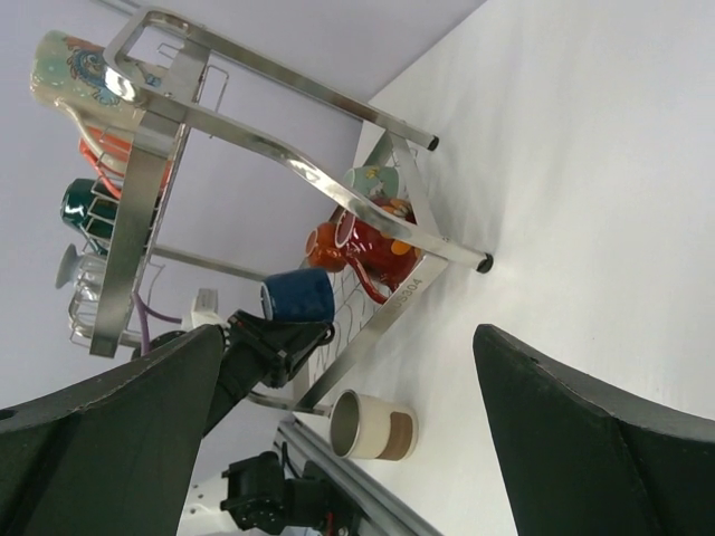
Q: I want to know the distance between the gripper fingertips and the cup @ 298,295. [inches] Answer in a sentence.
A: The distance separating the cup @ 298,295 from the fingertips is 17 inches.
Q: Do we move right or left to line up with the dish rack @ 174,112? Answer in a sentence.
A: To reach the dish rack @ 174,112, the hand has to go left.
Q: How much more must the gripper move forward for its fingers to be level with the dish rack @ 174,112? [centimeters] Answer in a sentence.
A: Projected onto the approach axis, the distance from the fingertips to the dish rack @ 174,112 comes to 28 centimeters.
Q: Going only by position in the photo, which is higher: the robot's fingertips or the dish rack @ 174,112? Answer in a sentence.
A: The dish rack @ 174,112 is higher in the photo.
